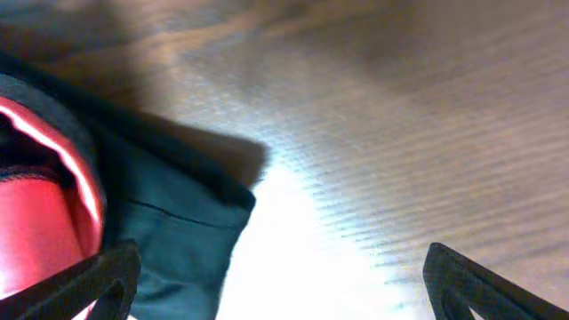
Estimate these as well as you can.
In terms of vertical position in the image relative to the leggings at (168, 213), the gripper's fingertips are further down.
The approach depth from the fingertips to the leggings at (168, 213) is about 0.058 m.
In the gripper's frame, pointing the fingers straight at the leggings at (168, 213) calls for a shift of 0.062 m to the left and 0.021 m down.
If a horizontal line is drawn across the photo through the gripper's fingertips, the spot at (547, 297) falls below it.
